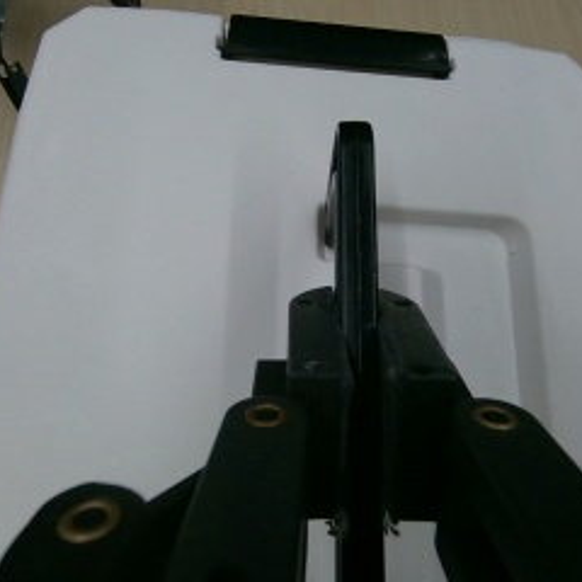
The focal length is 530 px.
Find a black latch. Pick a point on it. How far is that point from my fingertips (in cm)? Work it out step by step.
Where the fingertips would meet: at (336, 321), depth ~ 11.2 cm
Black latch: at (333, 47), depth ~ 14.5 cm
Ahead = object depth - fingertip depth = 14.5 - 11.2 = 3.3 cm
Right of the fingertips ~ 0.2 cm
Down from the fingertips ~ -7.4 cm
Total distance = sqrt(ahead**2 + right**2 + down**2) = sqrt(3.3**2 + 0.2**2 + (-7.4)**2) = 8.1 cm
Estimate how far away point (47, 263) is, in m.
0.114
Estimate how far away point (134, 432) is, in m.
0.102
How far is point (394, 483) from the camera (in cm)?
7.5
